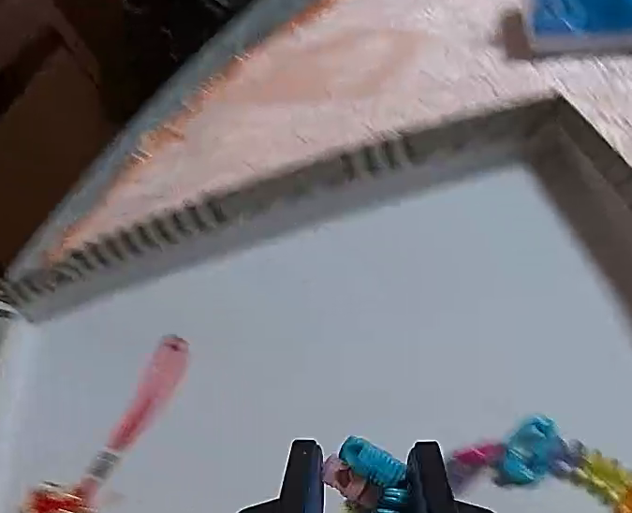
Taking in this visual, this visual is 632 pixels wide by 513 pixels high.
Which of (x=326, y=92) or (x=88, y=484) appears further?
(x=326, y=92)

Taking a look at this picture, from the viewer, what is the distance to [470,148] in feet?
0.907

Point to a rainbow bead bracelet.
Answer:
(614,505)

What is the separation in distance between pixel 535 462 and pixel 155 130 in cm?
39.7

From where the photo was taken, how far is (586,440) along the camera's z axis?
0.173 meters

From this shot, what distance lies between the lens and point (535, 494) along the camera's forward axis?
6.56 inches

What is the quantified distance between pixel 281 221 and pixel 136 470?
142mm

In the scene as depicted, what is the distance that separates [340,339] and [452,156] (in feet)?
0.358

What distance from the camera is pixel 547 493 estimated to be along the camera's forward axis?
165 millimetres

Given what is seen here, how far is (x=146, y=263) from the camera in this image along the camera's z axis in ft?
1.011

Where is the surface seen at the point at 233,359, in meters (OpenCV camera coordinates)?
(-0.037, 0.046, 0.254)

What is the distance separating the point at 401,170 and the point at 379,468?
0.183 meters

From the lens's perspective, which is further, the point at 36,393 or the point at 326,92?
the point at 326,92

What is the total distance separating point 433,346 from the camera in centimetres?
22.4

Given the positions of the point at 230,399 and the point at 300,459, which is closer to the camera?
the point at 300,459

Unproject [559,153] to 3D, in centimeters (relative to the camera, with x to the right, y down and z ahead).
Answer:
(12.0, -5.3, 26.7)

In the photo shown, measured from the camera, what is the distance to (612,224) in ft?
0.741

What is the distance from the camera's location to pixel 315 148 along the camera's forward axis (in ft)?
1.187
